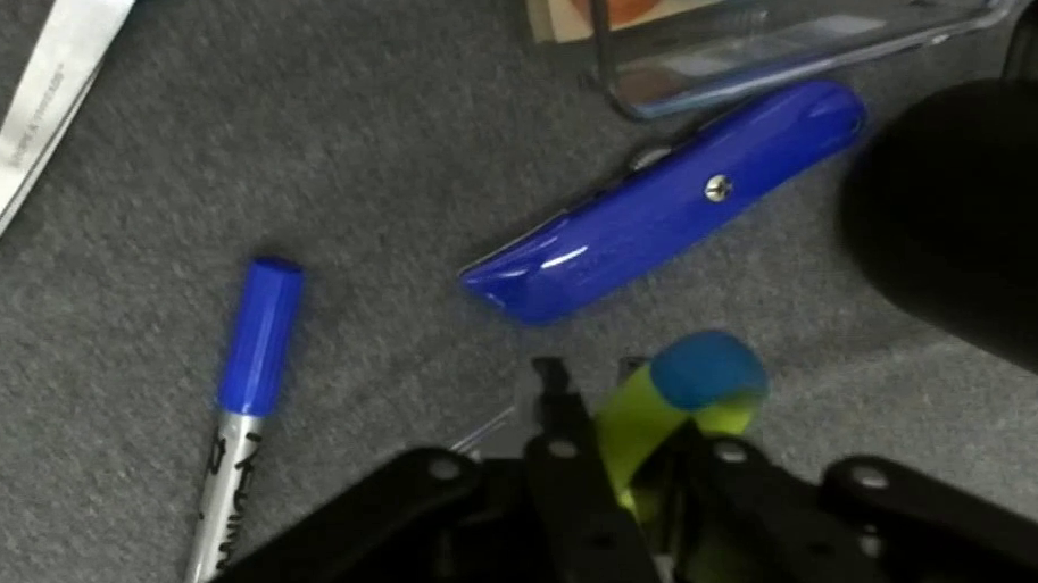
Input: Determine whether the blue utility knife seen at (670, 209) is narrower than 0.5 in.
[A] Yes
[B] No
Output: [B]
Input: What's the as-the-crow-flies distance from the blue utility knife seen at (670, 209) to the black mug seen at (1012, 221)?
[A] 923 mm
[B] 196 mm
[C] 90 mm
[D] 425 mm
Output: [C]
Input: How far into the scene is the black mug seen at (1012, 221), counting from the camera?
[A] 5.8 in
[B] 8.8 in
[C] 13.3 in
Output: [B]
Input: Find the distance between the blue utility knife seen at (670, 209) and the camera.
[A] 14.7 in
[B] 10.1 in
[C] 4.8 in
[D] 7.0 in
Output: [B]
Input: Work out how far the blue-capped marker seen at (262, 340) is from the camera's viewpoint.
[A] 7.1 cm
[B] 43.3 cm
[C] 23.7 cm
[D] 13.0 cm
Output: [C]
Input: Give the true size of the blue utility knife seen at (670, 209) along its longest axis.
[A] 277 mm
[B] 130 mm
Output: [B]
